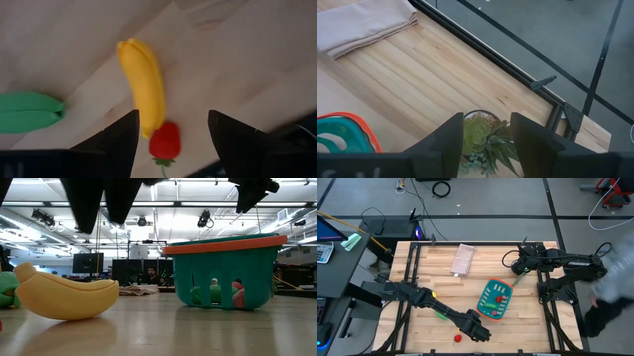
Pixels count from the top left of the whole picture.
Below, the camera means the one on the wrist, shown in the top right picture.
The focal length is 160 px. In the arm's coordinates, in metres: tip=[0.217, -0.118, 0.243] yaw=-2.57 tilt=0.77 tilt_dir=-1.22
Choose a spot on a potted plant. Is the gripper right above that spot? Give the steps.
Potted plant: pixel (482, 141)
Where the gripper would land: (454, 143)
Gap right in the image ≈ 0.044 m
Gap up in the image ≈ -0.002 m
Image right, in the arm's axes = (cos(yaw), sin(yaw)) = (cos(-2.57), sin(-2.57)) = (-0.841, -0.541)
Image up, in the arm's axes = (-sin(yaw), cos(yaw)) = (0.541, -0.841)
Move = gap right × image right + gap up × image up = 0.044 × (-0.841, -0.541) + (-0.002) × (0.541, -0.841) = (-0.038, -0.022) m
New position = tip + move = (0.217, -0.118) + (-0.038, -0.022) = (0.179, -0.140) m
Length of the move = √((-0.038)² + (-0.022)²) = 0.044 m
Lined up (within 0.02 m)? 0.044 ≥ 0.02, so no
